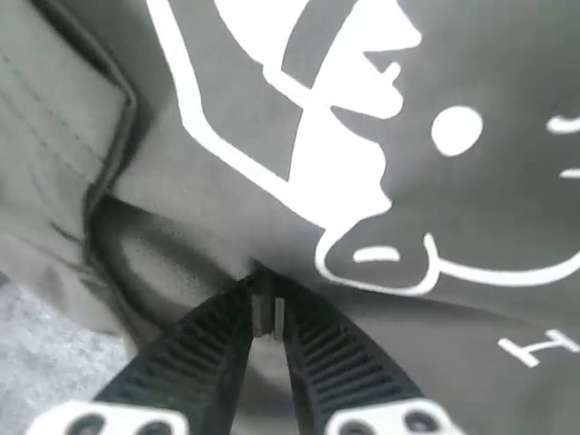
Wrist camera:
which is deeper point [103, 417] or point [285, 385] Probably point [285, 385].
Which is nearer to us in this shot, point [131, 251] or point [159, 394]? Point [159, 394].
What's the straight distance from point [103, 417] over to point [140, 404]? ~0.8 centimeters
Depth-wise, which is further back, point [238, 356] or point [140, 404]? Probably point [238, 356].
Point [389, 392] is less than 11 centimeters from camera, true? yes
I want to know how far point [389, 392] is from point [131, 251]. roughly 8.1 centimeters
